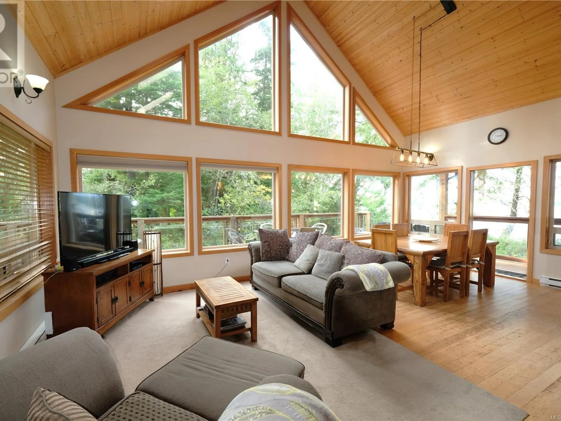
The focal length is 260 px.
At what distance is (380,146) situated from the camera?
620 centimetres

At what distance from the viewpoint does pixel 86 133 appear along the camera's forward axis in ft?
11.1

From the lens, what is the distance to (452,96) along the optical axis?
200 inches

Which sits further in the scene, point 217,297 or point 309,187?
point 309,187

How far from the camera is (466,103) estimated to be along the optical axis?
510 centimetres

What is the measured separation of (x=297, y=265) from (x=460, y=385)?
1.92 metres

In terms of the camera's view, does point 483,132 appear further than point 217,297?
Yes

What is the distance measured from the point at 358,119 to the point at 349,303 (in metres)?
4.69

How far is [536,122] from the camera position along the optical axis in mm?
4551

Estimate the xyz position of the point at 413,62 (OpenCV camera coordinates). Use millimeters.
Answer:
(2389, -2671, 4911)

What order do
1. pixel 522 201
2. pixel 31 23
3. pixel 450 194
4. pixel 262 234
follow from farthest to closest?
pixel 450 194 → pixel 522 201 → pixel 262 234 → pixel 31 23

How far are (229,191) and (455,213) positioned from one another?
4622mm

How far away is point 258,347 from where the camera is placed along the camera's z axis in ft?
7.99

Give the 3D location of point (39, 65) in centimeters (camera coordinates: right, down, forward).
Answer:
(-259, -155, 269)

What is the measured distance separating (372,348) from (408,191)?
495 centimetres

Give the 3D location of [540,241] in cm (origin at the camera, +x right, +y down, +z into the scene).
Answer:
(419, 49, 451)

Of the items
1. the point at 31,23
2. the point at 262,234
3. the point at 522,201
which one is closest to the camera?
the point at 31,23

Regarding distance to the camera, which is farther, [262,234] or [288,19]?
[288,19]

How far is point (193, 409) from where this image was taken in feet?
3.74

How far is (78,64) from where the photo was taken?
3.30 meters

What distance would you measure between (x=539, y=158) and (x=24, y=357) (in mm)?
6473

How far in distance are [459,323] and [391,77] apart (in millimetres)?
4604

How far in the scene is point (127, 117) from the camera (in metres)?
3.64
